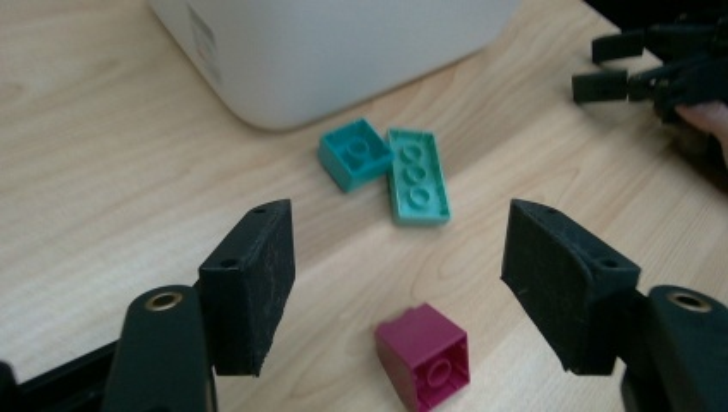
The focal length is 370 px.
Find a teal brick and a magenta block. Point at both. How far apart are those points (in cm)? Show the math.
Teal brick: pixel (418, 189), depth ≈ 22.1 cm
Magenta block: pixel (421, 339), depth ≈ 16.4 cm
Offset across the image ≈ 6.9 cm
Depth offset = 22.1 - 16.4 = 5.7 cm
Distance = sqrt(offset across the image^2 + depth offset^2) = sqrt(6.9^2 + 5.7^2) = 8.9 cm
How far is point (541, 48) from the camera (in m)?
0.351
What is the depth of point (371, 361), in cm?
17.9
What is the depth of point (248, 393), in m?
0.160
